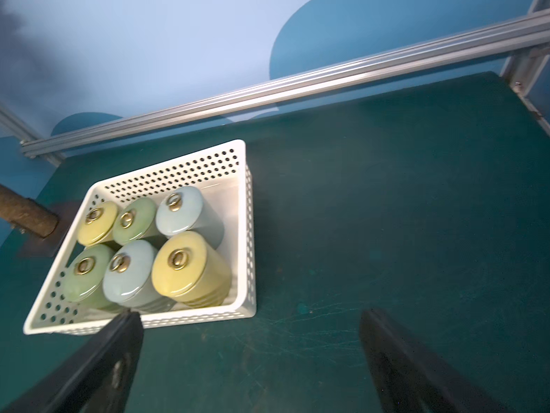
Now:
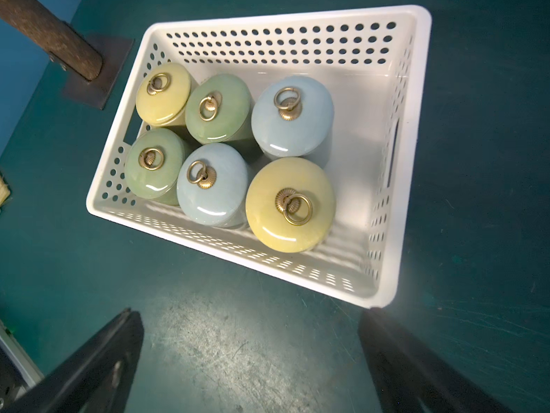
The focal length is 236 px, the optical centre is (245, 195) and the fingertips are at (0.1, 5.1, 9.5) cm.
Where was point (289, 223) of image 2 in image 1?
[175, 270]
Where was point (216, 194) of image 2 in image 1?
[130, 274]
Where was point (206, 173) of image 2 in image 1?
[123, 260]
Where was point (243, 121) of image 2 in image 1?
[151, 222]
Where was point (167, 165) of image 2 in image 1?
[96, 267]
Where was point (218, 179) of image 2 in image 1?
[131, 261]
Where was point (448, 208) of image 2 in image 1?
[298, 241]
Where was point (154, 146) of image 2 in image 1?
[87, 257]
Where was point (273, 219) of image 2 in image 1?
[166, 274]
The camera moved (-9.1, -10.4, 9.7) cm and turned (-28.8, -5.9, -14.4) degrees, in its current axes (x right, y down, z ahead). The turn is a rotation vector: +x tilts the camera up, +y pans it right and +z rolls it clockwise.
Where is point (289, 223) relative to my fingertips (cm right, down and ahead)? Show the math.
In image 1: (175, 270)
Lens distortion: small
Without the rotation = (175, 270) rotated by (28.8, 5.9, 14.4) degrees = (201, 133)
Shift in y = 133 - 223 = -90 px
Pixels from centre = 133 - 195 = -62 px
Depth = (focal length * move down - pixels from centre * move ahead) / shift = (236 * (-10.4) - (-62) * 9.7) / (-90) = (-2454.4 - (-601.4)) / (-90) = -1853 / (-90) = 20.6 cm
Right of the camera ≈ 3.9 cm
Down from the camera ≈ 2.3 cm
From the fingertips = (right, down, depth) - fingertips = (3.9, 2.3, 20.6) - (0.1, 5.1, 9.5) = (3.8, -2.8, 11.1) cm
Is that point where the fingertips would close? no
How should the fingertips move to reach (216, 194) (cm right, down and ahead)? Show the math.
In image 1: (130, 274)
Lens distortion: small, but non-square pixels can throw off triangulation
Depth ≈ 23.1 cm
Right of the camera = (x - centre x) * depth / focal length = (216 - 245) * 23.1 / 236 = -2.8 cm
Down from the camera = (y - centre y) * depth / focal length = (194 - 195) * 23.1 / 236 = -0.1 cm
From the fingertips = (right, down, depth) - fingertips = (-2.8, -0.1, 23.1) - (0.1, 5.1, 9.5) = (-2.9, -5.2, 13.6) cm
Is that point where the fingertips would close? no
